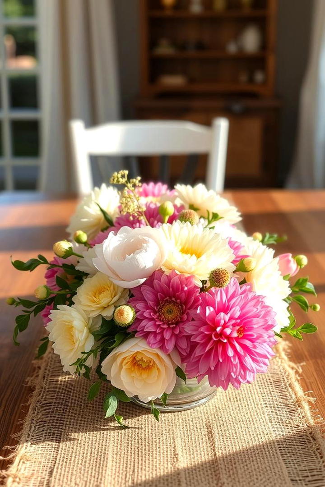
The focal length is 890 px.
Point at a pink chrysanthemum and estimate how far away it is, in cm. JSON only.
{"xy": [230, 336], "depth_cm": 122.2}
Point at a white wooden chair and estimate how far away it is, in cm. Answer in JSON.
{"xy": [150, 145], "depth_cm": 250.0}
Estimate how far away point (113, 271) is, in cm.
126.1
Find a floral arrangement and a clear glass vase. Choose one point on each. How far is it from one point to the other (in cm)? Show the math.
Floral arrangement: at (164, 292), depth ≈ 125.5 cm
Clear glass vase: at (183, 396), depth ≈ 132.3 cm
Offset across the image ≈ 16.1 cm
Depth offset = 132.3 - 125.5 = 6.8 cm
Straight-line distance = √(offset across the image² + depth offset²) = √(16.1² + 6.8²) = 17.5 cm
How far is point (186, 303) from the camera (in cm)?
125.5
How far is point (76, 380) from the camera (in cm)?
140.0
